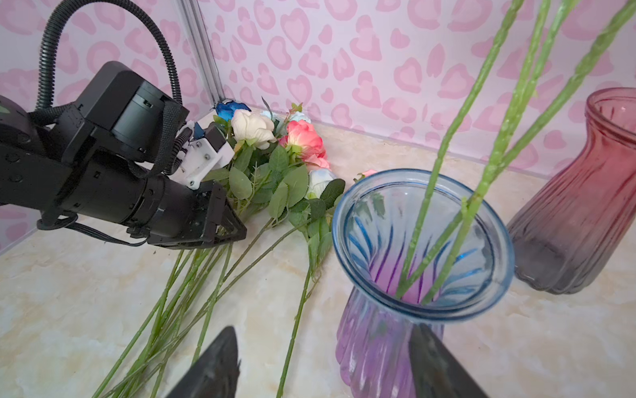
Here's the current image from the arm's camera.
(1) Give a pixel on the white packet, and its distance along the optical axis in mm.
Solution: I can't tell, because I don't see any white packet.
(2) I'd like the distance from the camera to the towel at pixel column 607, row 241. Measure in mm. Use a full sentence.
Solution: I can't see the towel here.
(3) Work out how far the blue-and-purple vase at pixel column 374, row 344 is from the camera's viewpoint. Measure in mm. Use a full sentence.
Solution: From the viewpoint of this photo, the blue-and-purple vase at pixel column 374, row 344 is 204 millimeters away.
